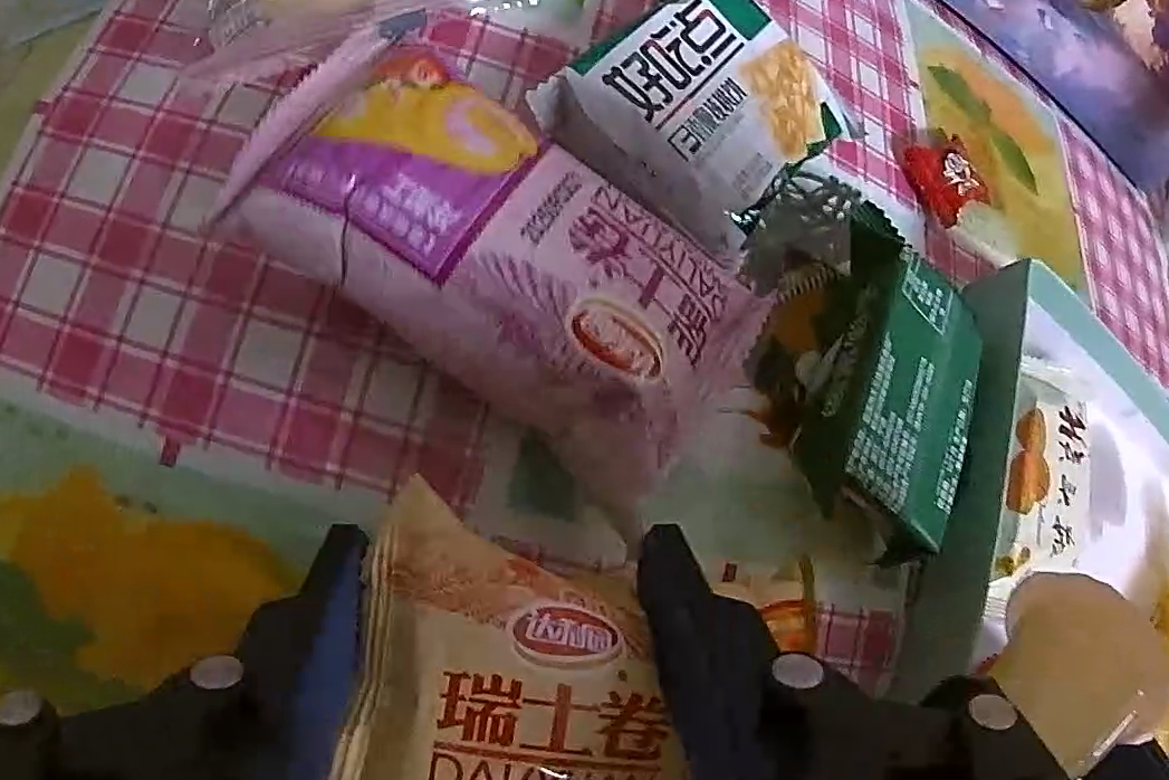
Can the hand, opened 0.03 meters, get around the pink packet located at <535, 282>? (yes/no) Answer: no
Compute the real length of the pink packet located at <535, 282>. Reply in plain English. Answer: Maybe 0.084 meters.
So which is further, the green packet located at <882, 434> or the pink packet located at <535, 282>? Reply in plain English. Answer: The green packet is deeper.
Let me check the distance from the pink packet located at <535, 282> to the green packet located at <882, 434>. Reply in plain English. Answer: Around 0.089 meters, point to point.
